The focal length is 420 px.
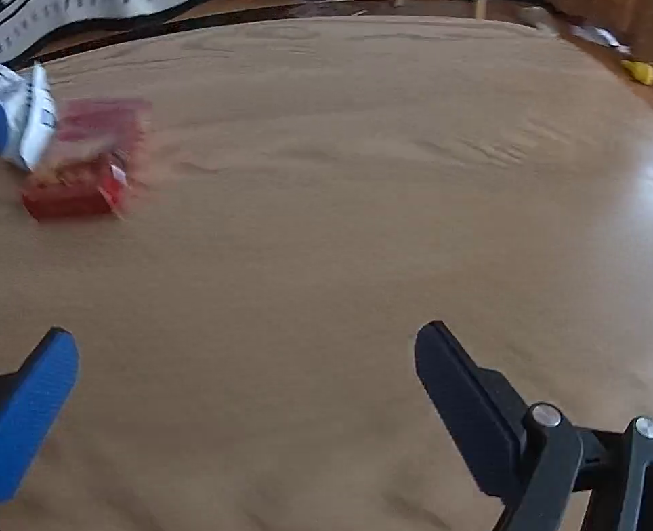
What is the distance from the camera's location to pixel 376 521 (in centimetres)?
12.5

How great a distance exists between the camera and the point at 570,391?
15.2 centimetres

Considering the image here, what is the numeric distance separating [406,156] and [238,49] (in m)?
0.179

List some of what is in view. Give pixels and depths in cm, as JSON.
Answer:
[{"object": "wrapper", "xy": [19, 117], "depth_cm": 19.5}, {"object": "carton", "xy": [83, 178], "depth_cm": 18.1}]

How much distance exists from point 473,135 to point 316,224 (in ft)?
0.407

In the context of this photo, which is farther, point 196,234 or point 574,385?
point 196,234

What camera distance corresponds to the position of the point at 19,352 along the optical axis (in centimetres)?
15.0

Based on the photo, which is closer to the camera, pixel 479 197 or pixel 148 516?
pixel 148 516

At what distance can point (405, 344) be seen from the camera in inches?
6.50

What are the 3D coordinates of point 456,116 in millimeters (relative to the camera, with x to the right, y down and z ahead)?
(89, -94, 254)

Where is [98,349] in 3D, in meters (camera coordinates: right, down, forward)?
(-0.094, 0.038, 0.156)

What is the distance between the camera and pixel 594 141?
24.9 cm

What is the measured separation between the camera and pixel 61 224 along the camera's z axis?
0.193 metres

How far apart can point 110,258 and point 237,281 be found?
6.6 centimetres

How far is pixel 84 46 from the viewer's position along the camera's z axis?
73.2cm

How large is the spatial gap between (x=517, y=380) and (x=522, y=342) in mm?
17

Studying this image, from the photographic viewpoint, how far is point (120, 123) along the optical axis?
20.6 cm

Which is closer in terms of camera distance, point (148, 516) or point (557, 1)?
point (148, 516)
